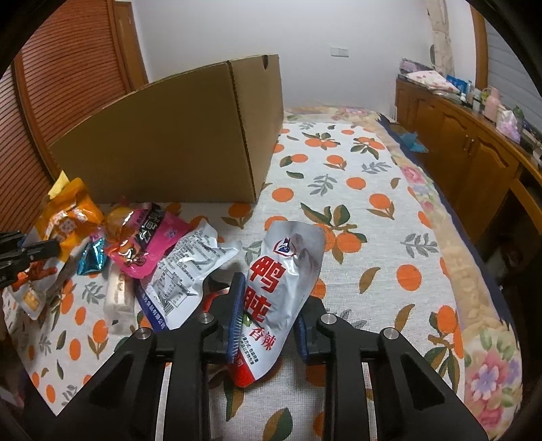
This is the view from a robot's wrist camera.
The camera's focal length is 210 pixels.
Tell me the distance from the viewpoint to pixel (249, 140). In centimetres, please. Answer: Somewhere near 14.8 cm.
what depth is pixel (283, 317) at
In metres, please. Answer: It's 0.088 m away.
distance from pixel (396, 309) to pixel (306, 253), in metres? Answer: Looks like 0.075 m.
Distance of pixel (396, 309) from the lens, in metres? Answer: It's 0.103 m away.
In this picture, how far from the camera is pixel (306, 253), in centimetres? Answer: 9.4 cm from the camera.
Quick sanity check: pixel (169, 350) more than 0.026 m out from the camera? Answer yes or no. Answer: Yes.
